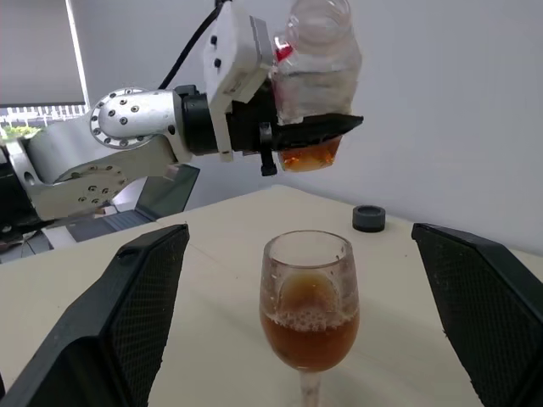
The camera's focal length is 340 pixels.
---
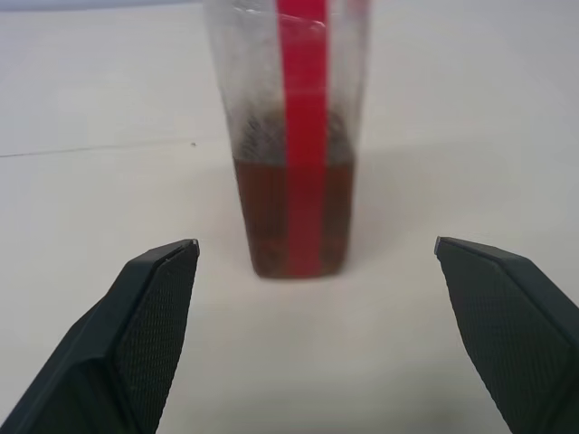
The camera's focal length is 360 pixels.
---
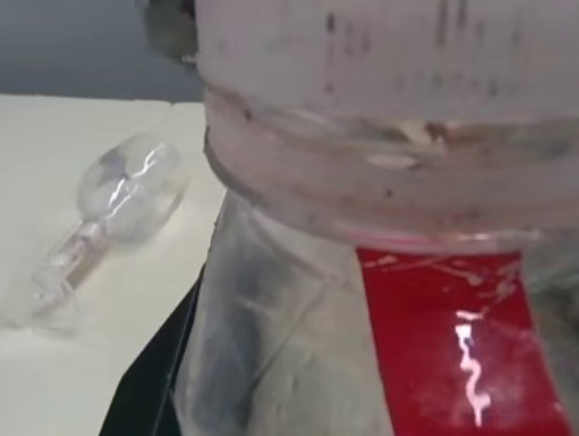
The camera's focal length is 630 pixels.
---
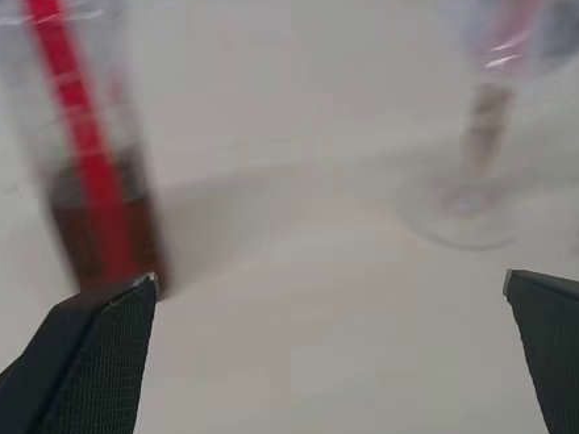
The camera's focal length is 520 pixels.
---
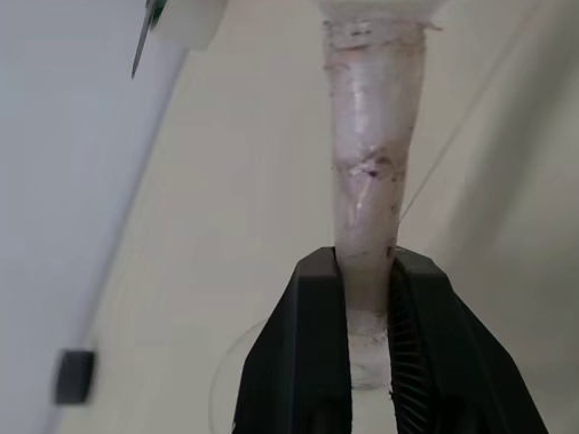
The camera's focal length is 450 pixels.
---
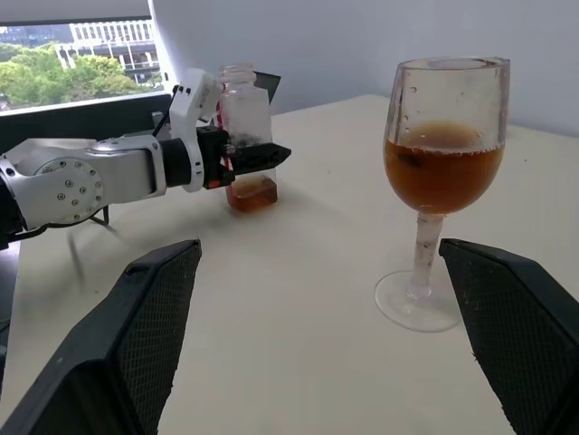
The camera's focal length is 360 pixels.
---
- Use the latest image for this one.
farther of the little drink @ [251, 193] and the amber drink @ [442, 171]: the little drink
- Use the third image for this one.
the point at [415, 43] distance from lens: 0.06m
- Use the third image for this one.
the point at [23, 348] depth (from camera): 0.37m
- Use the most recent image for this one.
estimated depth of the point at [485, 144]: 0.19m
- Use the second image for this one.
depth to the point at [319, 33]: 0.10m
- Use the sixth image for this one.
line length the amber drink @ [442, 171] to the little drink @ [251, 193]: 0.25m
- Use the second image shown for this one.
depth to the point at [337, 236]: 0.14m
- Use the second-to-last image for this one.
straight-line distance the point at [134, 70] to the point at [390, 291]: 0.47m
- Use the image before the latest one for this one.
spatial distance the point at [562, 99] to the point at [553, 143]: 0.01m
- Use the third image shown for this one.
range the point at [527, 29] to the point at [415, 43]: 0.01m
